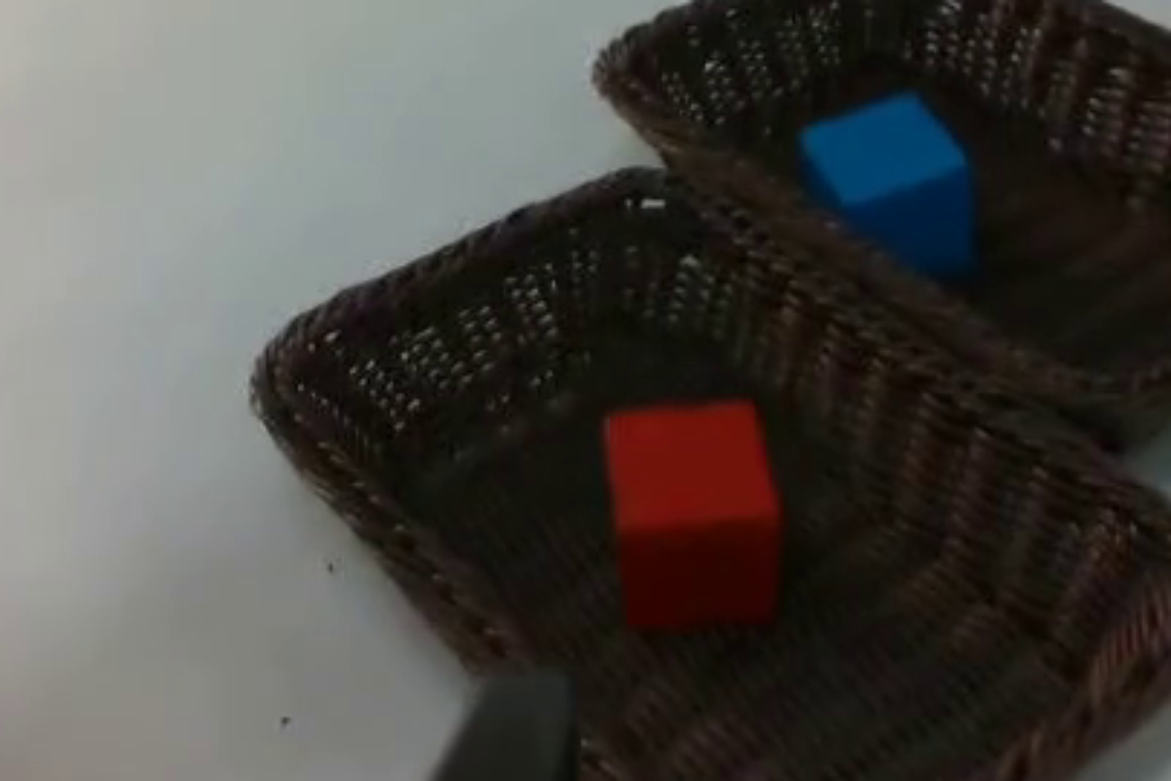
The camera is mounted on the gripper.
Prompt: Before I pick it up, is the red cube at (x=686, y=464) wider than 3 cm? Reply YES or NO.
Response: YES

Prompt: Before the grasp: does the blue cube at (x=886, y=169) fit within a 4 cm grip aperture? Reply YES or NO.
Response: NO

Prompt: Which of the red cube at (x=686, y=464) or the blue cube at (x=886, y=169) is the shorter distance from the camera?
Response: red cube

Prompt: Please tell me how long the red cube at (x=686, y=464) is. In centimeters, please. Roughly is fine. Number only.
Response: 7

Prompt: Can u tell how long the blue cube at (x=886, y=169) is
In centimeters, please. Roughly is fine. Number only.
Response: 7

